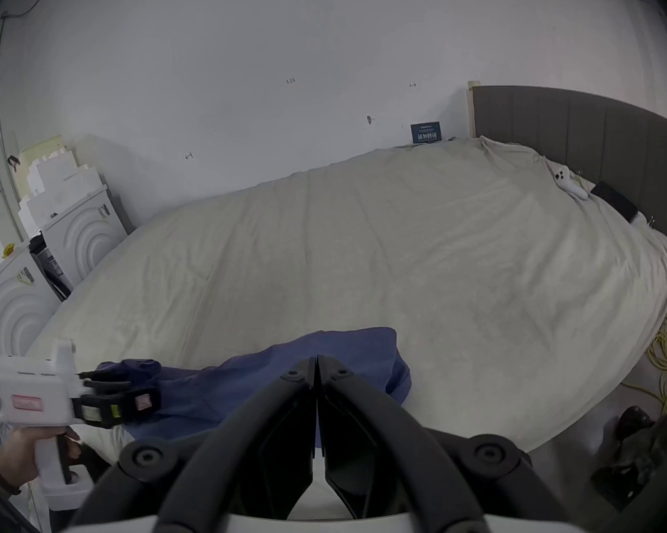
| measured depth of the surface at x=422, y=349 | 27.3 cm |
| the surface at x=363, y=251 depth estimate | 45.2 cm |
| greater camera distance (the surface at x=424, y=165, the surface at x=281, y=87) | The surface at x=281, y=87 |
